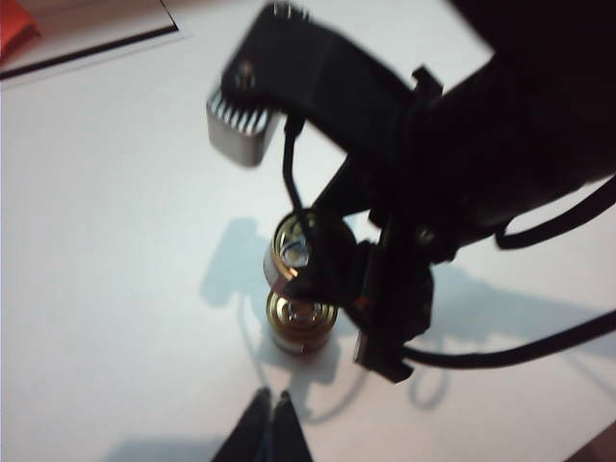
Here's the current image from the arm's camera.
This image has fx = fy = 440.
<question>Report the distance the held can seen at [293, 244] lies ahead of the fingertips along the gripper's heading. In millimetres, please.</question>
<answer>159</answer>
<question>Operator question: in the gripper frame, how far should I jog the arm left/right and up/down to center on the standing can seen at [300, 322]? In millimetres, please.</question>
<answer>left by 3; down by 120</answer>
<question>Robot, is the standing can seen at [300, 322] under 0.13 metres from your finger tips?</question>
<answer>no</answer>
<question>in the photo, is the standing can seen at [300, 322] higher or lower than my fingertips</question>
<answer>higher</answer>
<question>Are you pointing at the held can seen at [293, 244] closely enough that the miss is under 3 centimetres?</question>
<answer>no</answer>
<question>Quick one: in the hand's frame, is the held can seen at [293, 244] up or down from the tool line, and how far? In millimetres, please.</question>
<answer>down by 53</answer>
